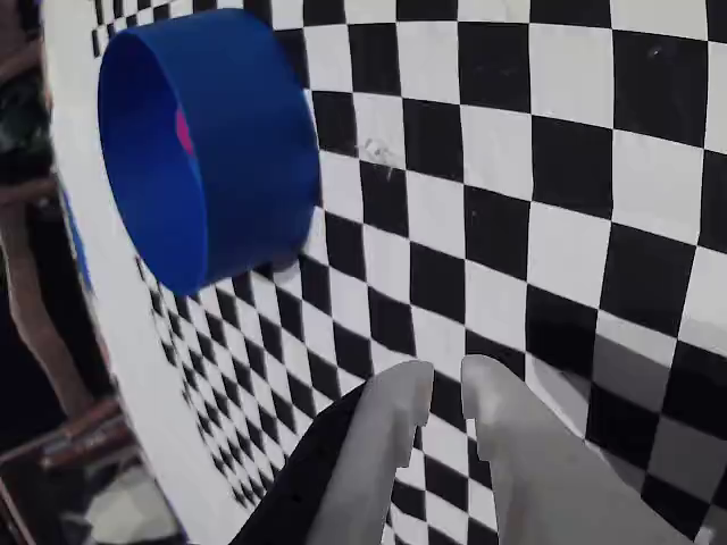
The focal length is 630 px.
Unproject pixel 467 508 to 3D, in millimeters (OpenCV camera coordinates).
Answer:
(20, 83, 201)

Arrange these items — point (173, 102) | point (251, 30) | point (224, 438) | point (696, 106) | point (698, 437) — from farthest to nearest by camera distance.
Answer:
point (224, 438) > point (173, 102) > point (251, 30) > point (698, 437) > point (696, 106)

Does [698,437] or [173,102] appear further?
[173,102]

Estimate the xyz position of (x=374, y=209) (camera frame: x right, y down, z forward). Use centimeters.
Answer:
(-1.0, -1.7, 17.9)

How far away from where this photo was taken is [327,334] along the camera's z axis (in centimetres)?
22.3

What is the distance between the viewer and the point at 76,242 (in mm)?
545

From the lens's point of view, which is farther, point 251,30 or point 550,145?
point 251,30

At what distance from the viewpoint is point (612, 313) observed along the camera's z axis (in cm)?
13.1

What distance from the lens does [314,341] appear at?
0.761 feet

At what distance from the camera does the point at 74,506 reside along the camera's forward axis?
1.220 metres

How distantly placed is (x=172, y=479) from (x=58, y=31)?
0.477m

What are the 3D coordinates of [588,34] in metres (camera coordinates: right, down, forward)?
(0.036, -0.046, 0.111)

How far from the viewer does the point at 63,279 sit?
0.764 m

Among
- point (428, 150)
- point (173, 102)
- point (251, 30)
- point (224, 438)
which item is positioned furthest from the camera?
point (224, 438)

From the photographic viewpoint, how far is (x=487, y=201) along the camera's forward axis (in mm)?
147

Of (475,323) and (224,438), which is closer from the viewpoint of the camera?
(475,323)

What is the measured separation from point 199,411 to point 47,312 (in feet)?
1.638

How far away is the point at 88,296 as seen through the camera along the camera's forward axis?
0.584 meters

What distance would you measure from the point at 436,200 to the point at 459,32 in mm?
45

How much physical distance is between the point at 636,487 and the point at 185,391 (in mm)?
341

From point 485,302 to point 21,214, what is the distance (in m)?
0.811

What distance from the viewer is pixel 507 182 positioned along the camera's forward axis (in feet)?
0.463

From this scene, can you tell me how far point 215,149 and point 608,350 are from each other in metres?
0.116
